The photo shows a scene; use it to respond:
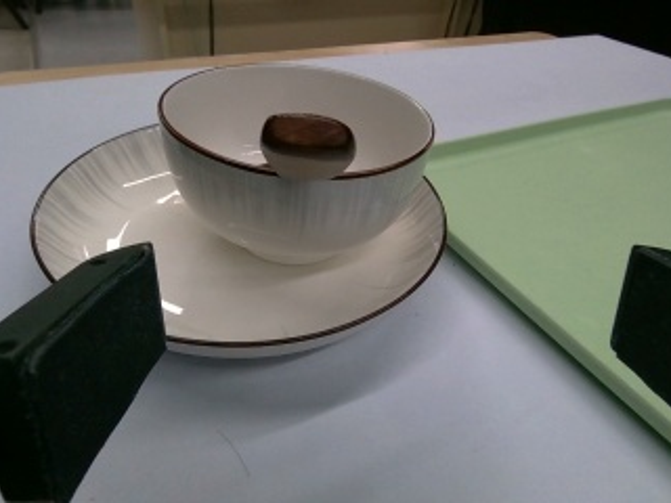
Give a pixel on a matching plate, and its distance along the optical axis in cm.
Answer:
(105, 225), 22.2 cm

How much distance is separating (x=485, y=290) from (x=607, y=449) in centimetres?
8.4

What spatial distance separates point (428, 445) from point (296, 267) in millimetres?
99

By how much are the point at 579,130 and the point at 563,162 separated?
0.072m

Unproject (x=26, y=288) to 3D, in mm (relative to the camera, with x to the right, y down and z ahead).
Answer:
(-141, 17, 207)

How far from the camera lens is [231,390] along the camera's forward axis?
6.83 inches

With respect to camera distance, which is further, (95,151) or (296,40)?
(296,40)

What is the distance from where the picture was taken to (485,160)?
32.7 cm

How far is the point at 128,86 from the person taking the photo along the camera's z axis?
393 mm

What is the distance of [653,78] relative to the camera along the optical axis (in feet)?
1.740

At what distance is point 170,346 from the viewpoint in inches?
5.97

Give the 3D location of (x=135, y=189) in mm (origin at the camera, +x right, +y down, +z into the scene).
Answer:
(-107, -33, 244)

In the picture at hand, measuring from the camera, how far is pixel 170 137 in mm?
167

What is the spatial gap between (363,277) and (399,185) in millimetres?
56

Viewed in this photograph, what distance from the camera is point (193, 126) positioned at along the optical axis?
0.692 ft

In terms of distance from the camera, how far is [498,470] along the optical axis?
0.514 feet

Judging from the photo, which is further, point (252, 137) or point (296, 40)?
point (296, 40)

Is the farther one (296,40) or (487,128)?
(296,40)
